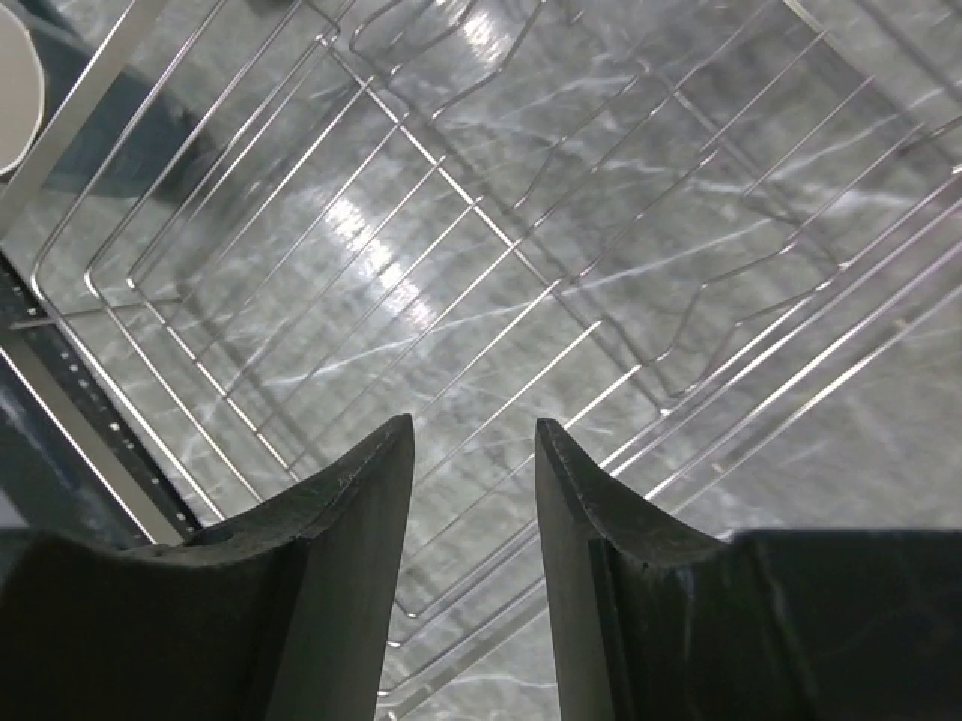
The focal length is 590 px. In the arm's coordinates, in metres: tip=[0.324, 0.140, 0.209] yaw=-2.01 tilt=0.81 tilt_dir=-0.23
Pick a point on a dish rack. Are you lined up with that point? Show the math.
Dish rack: pixel (478, 217)
Going straight down, the gripper lands at: (560, 360)
Gap right in the image ≈ -0.048 m
Gap up in the image ≈ 0.083 m
Image right, in the arm's axes = (cos(yaw), sin(yaw)) = (cos(-2.01), sin(-2.01)) = (-0.425, -0.905)
Image up, in the arm's axes = (-sin(yaw), cos(yaw)) = (0.905, -0.425)
Move = gap right × image right + gap up × image up = -0.048 × (-0.425, -0.905) + 0.083 × (0.905, -0.425) = (0.096, 0.008) m
Goal = tip + move = (0.324, 0.140) + (0.096, 0.008) = (0.420, 0.148) m
Distance to move = √(0.096² + 0.008²) = 0.096 m
Lined up (within 0.02 m)? 0.096 ≥ 0.02, so no
